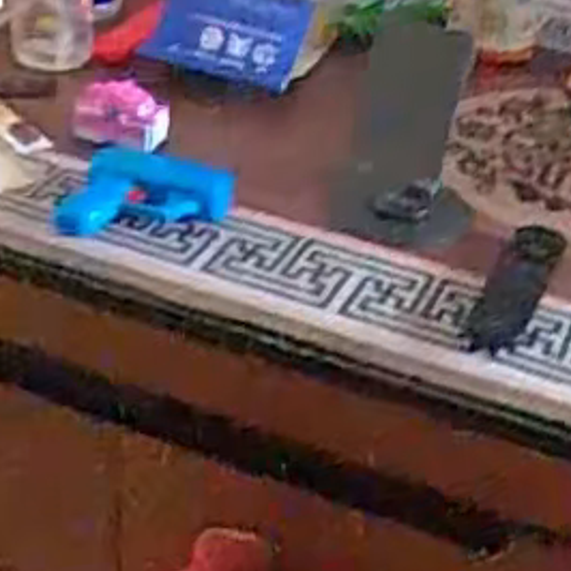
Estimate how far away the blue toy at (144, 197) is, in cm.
88.9
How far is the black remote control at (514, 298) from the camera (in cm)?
81.5
